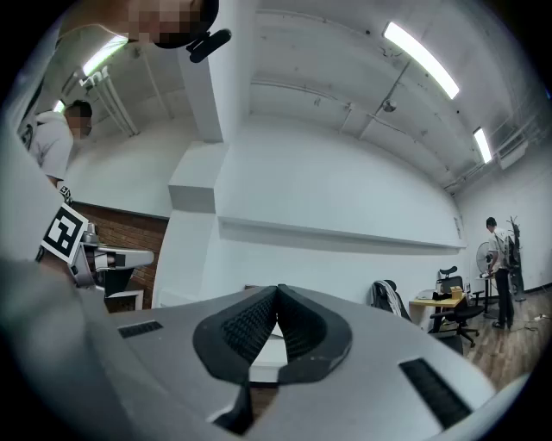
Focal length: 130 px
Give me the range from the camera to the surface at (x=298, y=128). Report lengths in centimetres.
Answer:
151.0 centimetres
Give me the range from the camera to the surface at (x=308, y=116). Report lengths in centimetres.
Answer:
152.9 centimetres
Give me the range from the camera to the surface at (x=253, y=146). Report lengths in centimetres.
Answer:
127.5 centimetres
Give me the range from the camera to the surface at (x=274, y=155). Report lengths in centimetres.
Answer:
126.0 centimetres
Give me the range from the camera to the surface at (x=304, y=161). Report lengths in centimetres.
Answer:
127.7 centimetres
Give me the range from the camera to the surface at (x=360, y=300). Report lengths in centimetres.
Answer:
98.8 centimetres
